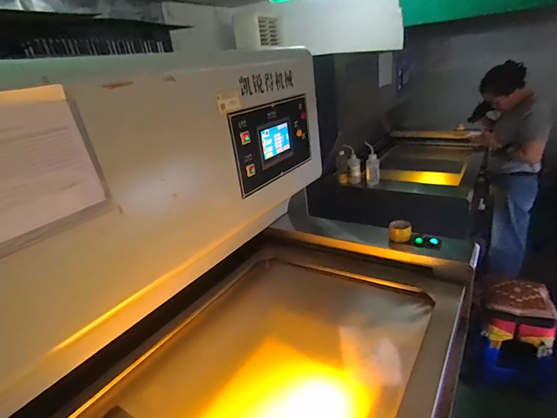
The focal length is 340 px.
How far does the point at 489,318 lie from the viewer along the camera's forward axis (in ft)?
5.13

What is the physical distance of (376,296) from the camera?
1243mm

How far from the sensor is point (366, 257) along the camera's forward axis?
1.33 m

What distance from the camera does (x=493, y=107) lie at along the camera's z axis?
191.2 cm

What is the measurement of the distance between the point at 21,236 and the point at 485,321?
6.001 feet

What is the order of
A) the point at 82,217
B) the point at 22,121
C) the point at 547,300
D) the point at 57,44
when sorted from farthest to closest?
the point at 547,300 → the point at 57,44 → the point at 82,217 → the point at 22,121

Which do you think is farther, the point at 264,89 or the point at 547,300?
the point at 547,300

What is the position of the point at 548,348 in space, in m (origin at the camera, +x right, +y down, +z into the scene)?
(1.294, 0.669, 1.482)

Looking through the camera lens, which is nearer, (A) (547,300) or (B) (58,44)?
(B) (58,44)

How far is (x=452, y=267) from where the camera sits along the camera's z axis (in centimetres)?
111.2

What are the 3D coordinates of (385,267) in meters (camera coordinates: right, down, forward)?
(0.432, 0.235, 1.301)

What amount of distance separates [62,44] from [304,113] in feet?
2.71

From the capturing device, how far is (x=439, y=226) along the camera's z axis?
6.058 ft

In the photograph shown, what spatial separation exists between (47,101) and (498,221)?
2.32 metres

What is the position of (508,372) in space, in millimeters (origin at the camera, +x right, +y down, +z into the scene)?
(1167, 825, 1585)

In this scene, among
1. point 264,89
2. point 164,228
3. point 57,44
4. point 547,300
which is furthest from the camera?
point 547,300

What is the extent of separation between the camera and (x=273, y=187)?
140.4cm

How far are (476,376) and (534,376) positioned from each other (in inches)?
10.12

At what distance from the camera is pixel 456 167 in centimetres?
256.9

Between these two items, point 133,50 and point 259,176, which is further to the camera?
point 133,50

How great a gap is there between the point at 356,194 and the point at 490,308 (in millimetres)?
935

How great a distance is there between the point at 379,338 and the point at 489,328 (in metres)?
0.86

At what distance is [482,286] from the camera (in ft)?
5.23
